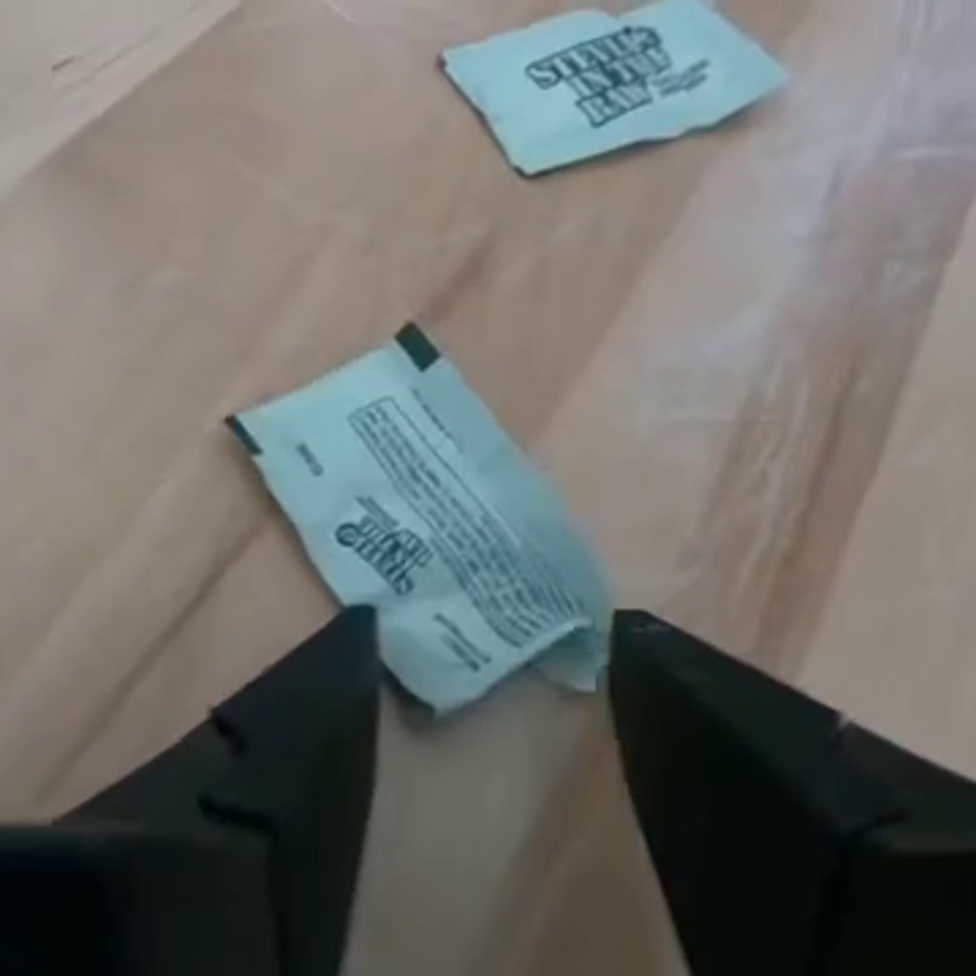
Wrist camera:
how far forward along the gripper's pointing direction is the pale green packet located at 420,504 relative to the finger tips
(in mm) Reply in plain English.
Along where the gripper points, the separation between its tips and the pale green packet located at 420,504 is 14 millimetres.
